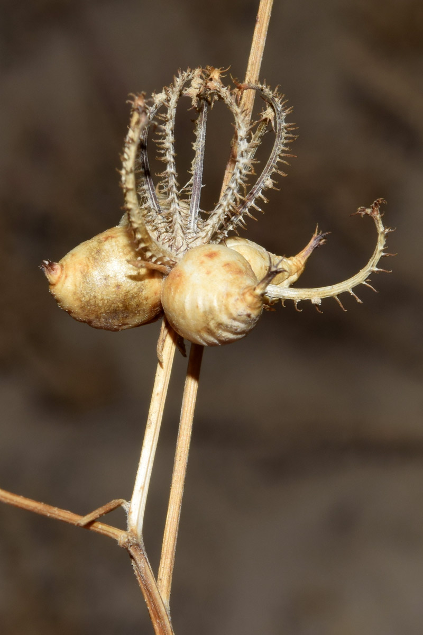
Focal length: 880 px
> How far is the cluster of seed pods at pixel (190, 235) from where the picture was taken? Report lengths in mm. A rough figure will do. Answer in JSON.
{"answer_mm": 54}
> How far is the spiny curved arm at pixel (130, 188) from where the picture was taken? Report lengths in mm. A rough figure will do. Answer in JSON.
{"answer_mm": 49}
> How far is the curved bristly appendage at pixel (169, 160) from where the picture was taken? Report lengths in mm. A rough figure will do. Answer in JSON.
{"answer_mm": 54}
